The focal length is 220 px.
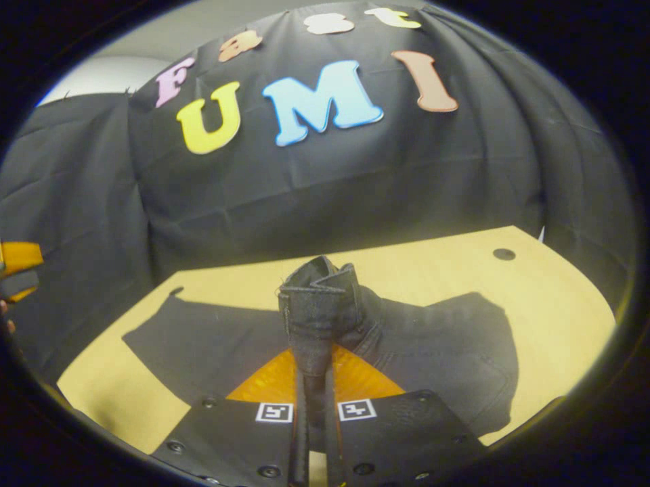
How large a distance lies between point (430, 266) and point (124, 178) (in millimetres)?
1483

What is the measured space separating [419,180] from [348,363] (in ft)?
2.398

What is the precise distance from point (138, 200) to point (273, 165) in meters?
0.918

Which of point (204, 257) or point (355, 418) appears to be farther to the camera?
point (204, 257)

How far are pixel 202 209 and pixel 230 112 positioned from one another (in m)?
0.490

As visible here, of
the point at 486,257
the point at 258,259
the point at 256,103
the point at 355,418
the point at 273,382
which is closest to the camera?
the point at 355,418

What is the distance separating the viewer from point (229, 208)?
842mm

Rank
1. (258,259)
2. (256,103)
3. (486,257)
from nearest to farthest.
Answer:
(486,257) → (256,103) → (258,259)

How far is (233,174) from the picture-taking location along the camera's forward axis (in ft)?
2.571

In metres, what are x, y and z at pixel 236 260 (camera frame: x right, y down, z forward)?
(-0.389, 0.080, 0.931)

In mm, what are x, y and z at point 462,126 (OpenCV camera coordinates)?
(484, -470, 561)

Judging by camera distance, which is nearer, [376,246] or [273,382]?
[273,382]

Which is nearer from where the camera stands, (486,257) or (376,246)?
(486,257)

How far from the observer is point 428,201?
711 mm

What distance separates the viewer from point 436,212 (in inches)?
28.23

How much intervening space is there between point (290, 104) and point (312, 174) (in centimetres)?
31.6

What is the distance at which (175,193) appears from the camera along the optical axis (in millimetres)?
859

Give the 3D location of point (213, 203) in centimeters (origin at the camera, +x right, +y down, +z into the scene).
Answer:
(-46.0, -20.4, 84.4)

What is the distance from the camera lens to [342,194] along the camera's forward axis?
748 millimetres

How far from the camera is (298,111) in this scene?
0.650 metres

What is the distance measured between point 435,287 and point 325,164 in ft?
1.828

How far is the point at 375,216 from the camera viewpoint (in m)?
0.762

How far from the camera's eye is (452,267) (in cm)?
43.8
